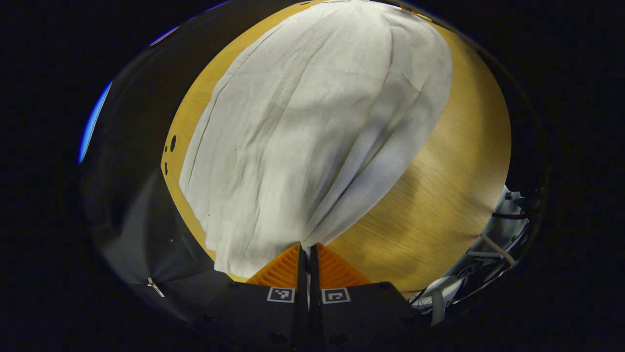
When you look at this picture and think about how far things are from the camera, which would you say is nearer, point (330, 81) or the yellow wooden desk at (439, 195)?
Options: the yellow wooden desk at (439, 195) | point (330, 81)
=> the yellow wooden desk at (439, 195)
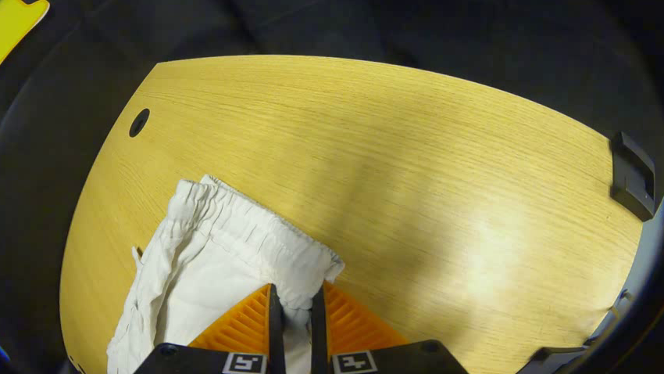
When you look at this picture and think about how far things are from the camera, which would you say is nearer, point (337, 145) or the table at (418, 166)?
Options: the table at (418, 166) | point (337, 145)
=> the table at (418, 166)
